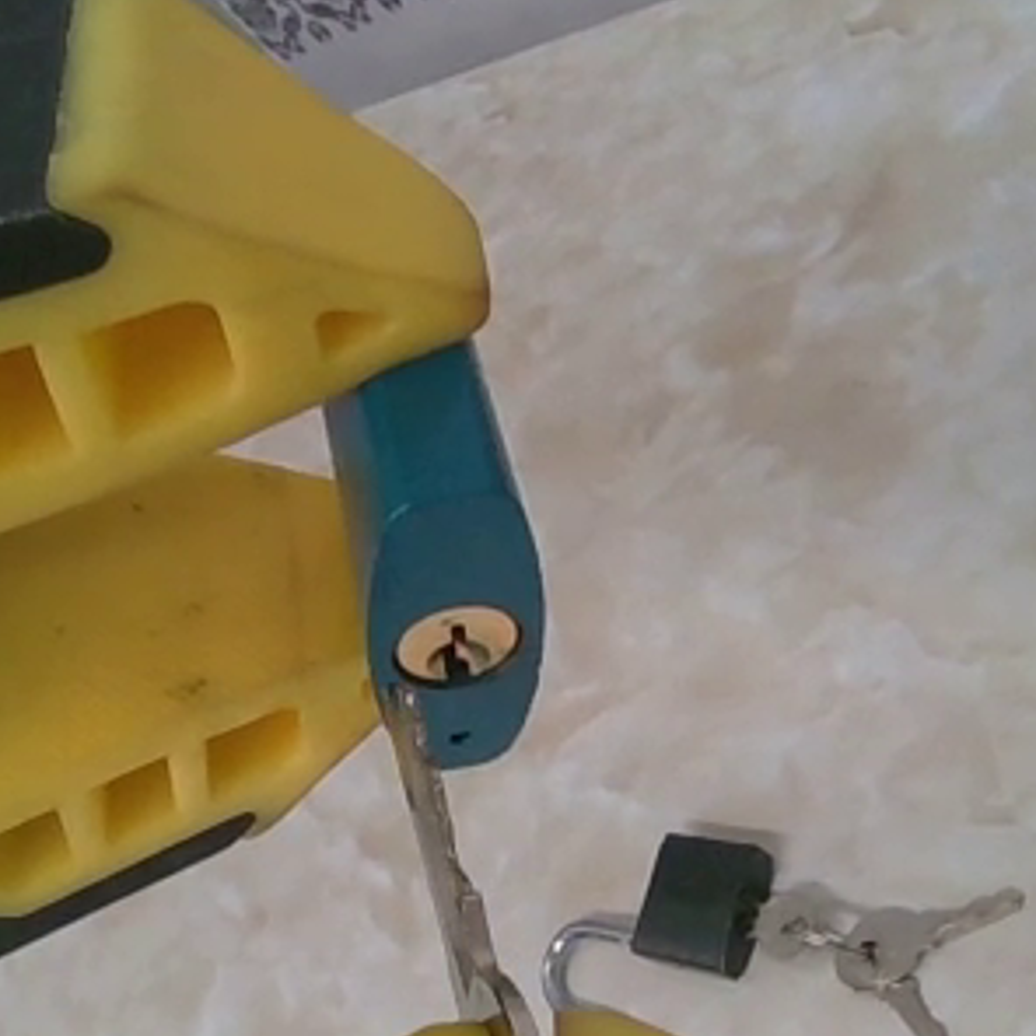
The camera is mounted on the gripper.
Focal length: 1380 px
Tell me how wide the small black padlock is. Give it in cm.

2.8 centimeters

How far is the small black padlock from me, looking through this camera? Give it in cm.

33.1 centimeters

